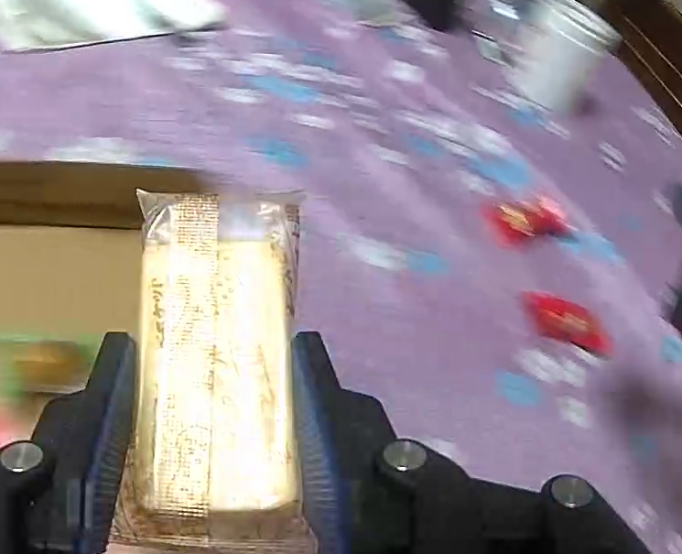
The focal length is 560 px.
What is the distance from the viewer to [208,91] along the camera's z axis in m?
0.36

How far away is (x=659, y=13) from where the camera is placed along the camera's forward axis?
1.19 m

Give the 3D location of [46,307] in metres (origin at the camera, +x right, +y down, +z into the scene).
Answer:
(-0.127, 0.016, 0.221)

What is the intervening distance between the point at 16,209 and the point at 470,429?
0.25 metres

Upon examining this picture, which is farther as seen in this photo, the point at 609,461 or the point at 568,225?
the point at 568,225

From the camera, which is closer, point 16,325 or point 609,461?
point 16,325

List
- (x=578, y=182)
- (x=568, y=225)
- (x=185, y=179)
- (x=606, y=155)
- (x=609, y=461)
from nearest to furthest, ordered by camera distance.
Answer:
1. (x=185, y=179)
2. (x=609, y=461)
3. (x=568, y=225)
4. (x=578, y=182)
5. (x=606, y=155)

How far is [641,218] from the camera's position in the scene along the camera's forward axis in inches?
19.04

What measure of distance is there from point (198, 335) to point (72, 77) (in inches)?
11.59

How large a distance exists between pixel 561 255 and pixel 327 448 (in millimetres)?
355

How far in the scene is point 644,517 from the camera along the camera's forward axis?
278mm

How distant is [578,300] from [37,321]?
1.099ft

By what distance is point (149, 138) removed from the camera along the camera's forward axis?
31.5cm

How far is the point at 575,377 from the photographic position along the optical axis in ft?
1.07

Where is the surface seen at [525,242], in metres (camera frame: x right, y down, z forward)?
(0.132, -0.021, 0.387)

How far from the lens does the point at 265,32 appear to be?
1.465 feet

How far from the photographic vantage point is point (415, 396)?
0.907 feet

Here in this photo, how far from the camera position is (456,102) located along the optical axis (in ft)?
1.55

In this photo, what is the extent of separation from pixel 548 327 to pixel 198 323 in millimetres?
272

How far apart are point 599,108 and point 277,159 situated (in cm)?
45.9

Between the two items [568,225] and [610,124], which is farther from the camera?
[610,124]

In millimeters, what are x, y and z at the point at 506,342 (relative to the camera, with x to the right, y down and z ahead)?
(99, 40, 322)

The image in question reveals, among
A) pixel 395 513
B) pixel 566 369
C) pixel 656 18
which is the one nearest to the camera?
pixel 395 513
